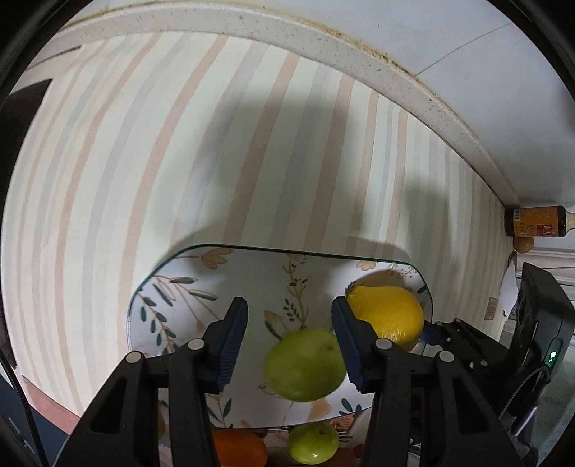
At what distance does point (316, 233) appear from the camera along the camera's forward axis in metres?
0.182

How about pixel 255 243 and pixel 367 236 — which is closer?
pixel 255 243

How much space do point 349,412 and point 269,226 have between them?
0.197 m

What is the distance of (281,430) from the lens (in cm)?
17.8

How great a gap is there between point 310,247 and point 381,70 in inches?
8.07

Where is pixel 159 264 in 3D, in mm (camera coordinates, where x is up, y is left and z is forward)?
(-15, 99, 147)

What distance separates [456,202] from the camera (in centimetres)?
24.2

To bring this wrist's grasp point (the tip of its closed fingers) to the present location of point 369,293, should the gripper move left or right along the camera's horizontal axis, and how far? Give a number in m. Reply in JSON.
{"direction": "right", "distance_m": 0.063}

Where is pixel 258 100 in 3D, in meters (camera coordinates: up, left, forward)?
(0.126, 0.027, 0.164)

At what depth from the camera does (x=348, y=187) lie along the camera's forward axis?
7.47 inches

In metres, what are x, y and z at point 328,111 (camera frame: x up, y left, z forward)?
(0.127, -0.038, 0.182)

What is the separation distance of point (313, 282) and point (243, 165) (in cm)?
10.7

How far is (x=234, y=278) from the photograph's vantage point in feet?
0.495

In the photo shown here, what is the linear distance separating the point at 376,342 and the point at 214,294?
0.381 feet

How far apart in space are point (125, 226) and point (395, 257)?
24.8 cm

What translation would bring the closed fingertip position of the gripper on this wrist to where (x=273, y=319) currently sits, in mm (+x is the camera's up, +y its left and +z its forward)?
(-24, 12, 35)

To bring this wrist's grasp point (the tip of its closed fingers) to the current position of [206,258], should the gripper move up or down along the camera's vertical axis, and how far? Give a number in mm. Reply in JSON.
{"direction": "up", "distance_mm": 26}

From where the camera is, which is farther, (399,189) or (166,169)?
(399,189)

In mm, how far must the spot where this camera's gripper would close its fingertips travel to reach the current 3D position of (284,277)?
32

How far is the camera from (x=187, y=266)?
0.134m

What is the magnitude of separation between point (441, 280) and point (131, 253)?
0.336 m

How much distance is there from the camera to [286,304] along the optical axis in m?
0.167

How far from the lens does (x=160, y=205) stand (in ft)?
0.479

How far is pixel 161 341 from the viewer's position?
13.5cm

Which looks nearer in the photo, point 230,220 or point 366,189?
point 230,220
